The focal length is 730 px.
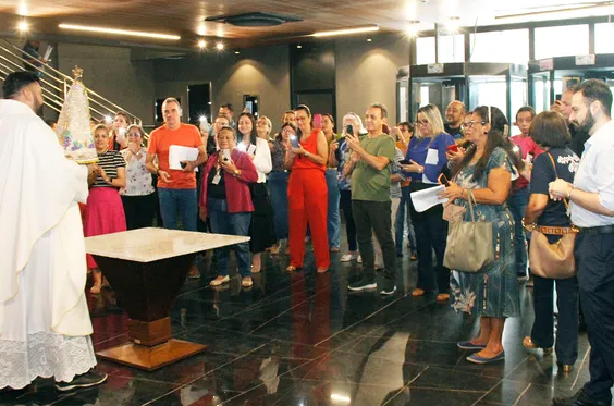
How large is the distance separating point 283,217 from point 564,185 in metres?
5.35

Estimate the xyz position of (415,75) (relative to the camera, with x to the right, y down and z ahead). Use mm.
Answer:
(1697, -1992, 11477)

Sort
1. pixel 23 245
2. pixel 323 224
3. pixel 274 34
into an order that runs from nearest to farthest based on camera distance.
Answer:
pixel 23 245, pixel 323 224, pixel 274 34

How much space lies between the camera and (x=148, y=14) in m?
10.6

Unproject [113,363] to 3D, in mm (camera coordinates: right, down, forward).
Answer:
(-1225, 1017, 4669)

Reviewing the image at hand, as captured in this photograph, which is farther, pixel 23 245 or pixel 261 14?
pixel 261 14

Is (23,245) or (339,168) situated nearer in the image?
(23,245)

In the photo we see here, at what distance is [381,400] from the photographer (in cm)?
387

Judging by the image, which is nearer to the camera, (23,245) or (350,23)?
(23,245)

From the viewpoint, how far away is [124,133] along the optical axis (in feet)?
25.5

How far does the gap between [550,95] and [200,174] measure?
5335mm

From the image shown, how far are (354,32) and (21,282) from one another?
395 inches

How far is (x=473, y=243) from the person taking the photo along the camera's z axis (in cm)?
418

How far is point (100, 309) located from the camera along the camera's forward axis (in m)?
6.07

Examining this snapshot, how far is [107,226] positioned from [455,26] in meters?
7.86

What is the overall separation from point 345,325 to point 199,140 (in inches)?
95.9

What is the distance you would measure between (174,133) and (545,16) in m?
7.52

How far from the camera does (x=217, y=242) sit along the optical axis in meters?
4.61

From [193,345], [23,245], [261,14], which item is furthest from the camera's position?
[261,14]

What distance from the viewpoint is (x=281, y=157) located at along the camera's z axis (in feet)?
26.4

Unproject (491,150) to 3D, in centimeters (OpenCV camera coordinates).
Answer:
(109, -31, 429)

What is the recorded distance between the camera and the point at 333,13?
11.0 meters

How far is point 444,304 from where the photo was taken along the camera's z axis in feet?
19.4
